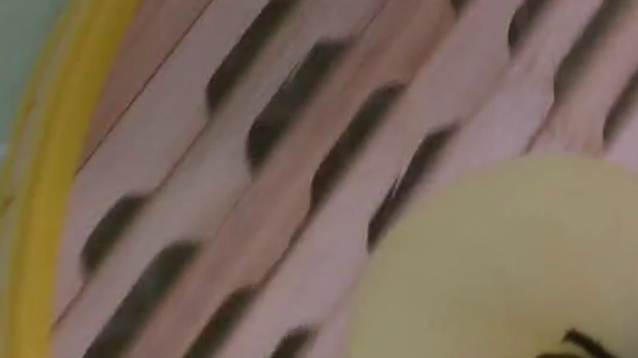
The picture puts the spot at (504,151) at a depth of 0.235 metres.
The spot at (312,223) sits 0.221 metres from the camera.
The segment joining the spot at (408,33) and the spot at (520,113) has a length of 0.029 metres.
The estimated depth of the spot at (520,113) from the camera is 0.237 metres.
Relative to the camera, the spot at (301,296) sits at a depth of 0.219 metres.
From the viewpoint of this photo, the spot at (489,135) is 0.235 metres away.
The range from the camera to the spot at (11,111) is 0.226 metres.
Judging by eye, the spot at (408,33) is 0.232 metres from the camera.
